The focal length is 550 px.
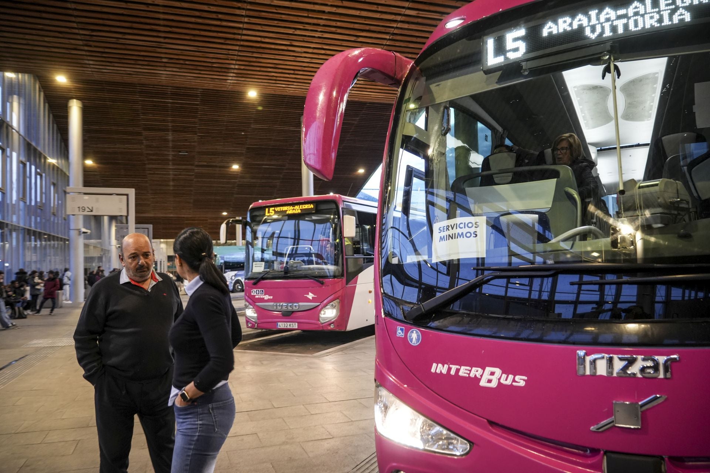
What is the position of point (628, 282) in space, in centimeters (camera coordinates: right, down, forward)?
(98, 17, 197)

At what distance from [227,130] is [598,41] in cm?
2184

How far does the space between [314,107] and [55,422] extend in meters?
4.78

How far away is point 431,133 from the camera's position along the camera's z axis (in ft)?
9.45

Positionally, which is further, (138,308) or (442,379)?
(138,308)

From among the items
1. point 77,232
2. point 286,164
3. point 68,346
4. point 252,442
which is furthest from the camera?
point 286,164

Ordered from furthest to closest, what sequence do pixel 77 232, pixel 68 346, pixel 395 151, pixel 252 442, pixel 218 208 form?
pixel 218 208 → pixel 77 232 → pixel 68 346 → pixel 252 442 → pixel 395 151

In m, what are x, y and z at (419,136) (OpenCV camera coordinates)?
(0.34, -0.52, 2.91)

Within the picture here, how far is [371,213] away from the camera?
11.9m

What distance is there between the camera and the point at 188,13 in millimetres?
10820

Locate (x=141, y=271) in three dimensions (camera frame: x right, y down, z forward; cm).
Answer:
(-129, 21, 336)

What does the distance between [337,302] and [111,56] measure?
26.3ft

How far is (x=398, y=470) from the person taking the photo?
7.73 feet

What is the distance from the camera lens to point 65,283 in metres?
23.8

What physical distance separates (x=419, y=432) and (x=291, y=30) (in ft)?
35.6

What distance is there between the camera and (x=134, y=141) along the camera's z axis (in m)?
24.3

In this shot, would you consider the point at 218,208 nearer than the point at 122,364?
No

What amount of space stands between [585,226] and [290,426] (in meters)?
3.88

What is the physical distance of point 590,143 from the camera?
2.46 m

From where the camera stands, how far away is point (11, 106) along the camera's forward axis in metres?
19.6

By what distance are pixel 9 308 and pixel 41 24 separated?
1075cm

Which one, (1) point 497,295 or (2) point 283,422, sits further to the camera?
(2) point 283,422

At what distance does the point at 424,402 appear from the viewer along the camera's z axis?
230 centimetres
